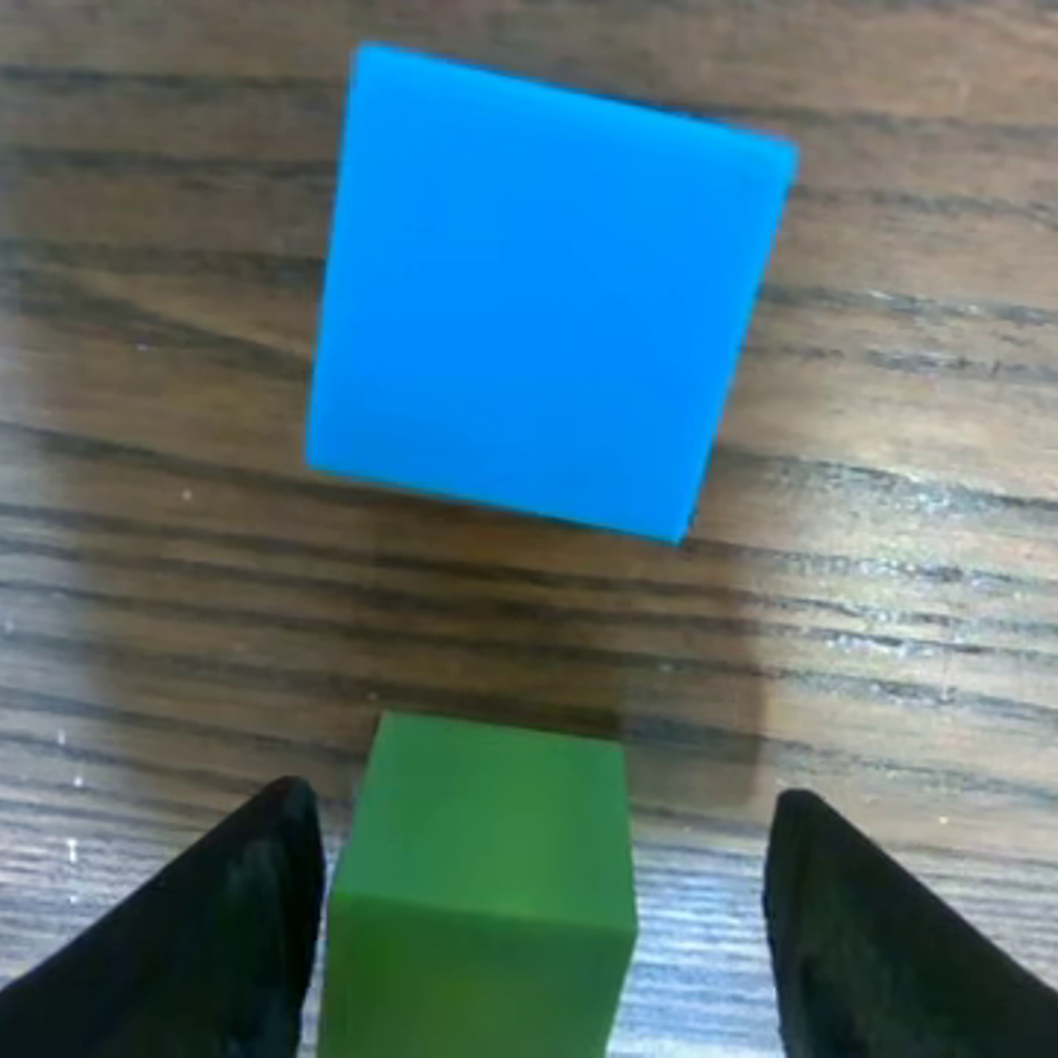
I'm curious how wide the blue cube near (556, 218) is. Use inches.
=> roughly 1 inch
